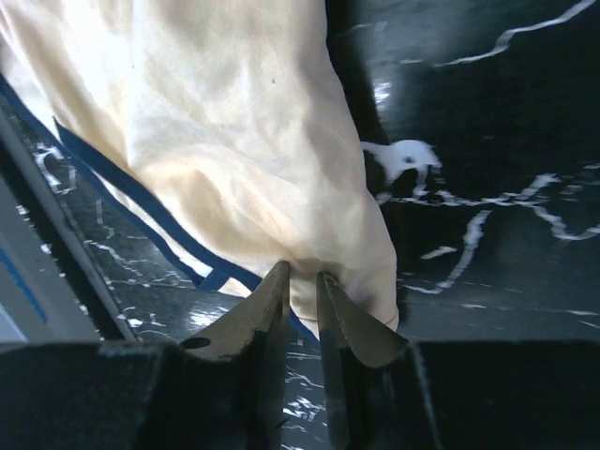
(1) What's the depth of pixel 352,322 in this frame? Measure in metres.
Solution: 0.088 metres
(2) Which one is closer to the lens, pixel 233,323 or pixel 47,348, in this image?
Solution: pixel 47,348
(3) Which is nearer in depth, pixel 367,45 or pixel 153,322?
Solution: pixel 367,45
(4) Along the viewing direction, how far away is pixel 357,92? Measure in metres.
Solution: 0.111 metres
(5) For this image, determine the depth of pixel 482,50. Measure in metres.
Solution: 0.093 metres
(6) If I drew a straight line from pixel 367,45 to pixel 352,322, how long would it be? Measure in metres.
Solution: 0.076 metres
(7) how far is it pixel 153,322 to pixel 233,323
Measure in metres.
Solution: 0.166 metres
